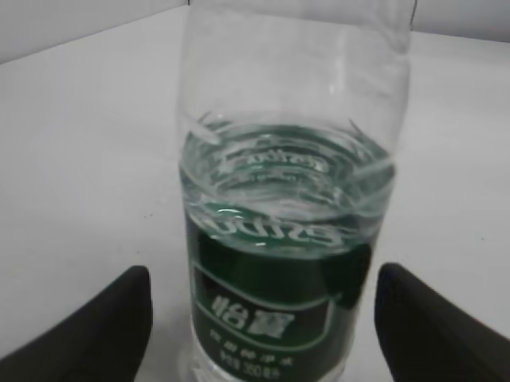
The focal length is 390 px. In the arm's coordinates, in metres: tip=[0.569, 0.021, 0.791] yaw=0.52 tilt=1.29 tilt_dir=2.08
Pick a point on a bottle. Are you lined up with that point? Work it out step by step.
Bottle: pixel (287, 239)
Going straight down, the gripper lands at: (257, 374)
Error right in the image ≈ 0.004 m
Error up in the image ≈ -0.008 m, ignoring height (the point only appears above the landing spot because of the viewpoint)
Image right, in the arm's axes = (cos(yaw), sin(yaw)) = (cos(0.52), sin(0.52)) = (0.868, 0.497)
Image up, in the arm's axes = (-sin(yaw), cos(yaw)) = (-0.497, 0.868)
Move = error right · image right + error up · image up = 0.004 · (0.868, 0.497) + (-0.008) · (-0.497, 0.868) = (0.007, -0.005) m
Target = tip + move = (0.569, 0.021) + (0.007, -0.005) = (0.576, 0.016) m
Length of the move = √(0.007² + (-0.005)²) = 0.009 m
Lined up (within 0.02 m)? 0.009 < 0.02, so yes
